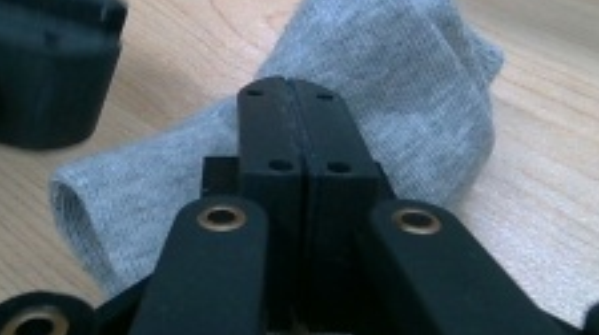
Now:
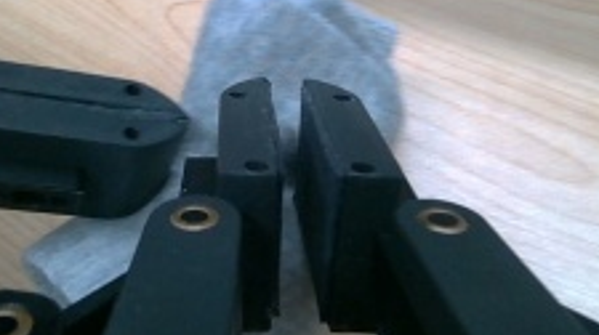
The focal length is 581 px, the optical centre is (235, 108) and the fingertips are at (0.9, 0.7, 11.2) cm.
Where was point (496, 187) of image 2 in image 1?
[579, 205]
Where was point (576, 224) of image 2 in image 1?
out of view
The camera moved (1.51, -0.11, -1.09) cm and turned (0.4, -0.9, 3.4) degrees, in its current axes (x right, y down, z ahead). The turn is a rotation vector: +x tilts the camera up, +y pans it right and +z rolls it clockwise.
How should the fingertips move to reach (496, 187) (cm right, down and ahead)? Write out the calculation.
Same point in image 1: (579, 205)
Lens distortion: small
With the camera's turn undone = (579, 205) rotated by (-0.4, 0.9, -3.4) degrees = (597, 189)
Shift in x = 597 - 496 = 101 px
Pixels from centre = 597 - 235 = 362 px
Depth = (focal length * move right - pixels from centre * move ahead) / shift = (581 * 1.51 - 362 * (-1.09)) / 101 = (877.31 - (-394.58)) / 101 = 1271.89 / 101 = 12.6 cm
Right of the camera = (x - centre x) * depth / focal length = (496 - 235) * 12.6 / 581 = 5.7 cm
Down from the camera = (y - centre y) * depth / focal length = (187 - 108) * 12.6 / 581 = 1.7 cm
From the fingertips = (right, down, depth) - fingertips = (5.7, 1.7, 12.6) - (0.9, 0.7, 11.2) = (4.8, 1.0, 1.4) cm
Between the fingers? maybe
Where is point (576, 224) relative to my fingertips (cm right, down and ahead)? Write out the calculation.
Same point in image 1: out of view, so can't triangulate
Estimated depth: about 11.8 cm
Right of the camera = (x - centre x) * depth / focal length = (576 - 235) * 11.8 / 581 = 6.9 cm
Down from the camera = (y - centre y) * depth / focal length = (224 - 108) * 11.8 / 581 = 2.4 cm
From the fingertips = (right, down, depth) - fingertips = (6.9, 2.4, 11.8) - (0.9, 0.7, 11.2) = (6.0, 1.7, 0.6) cm
Between the fingers? no
